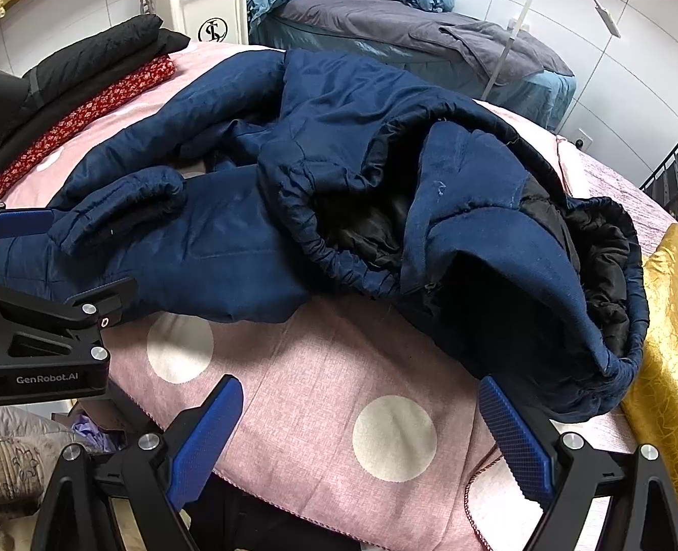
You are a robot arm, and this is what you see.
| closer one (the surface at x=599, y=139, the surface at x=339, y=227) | the surface at x=339, y=227 |
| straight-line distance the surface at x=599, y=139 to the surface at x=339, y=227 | 1.53m |
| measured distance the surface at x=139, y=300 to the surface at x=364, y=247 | 0.16m |
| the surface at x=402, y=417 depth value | 0.21m |
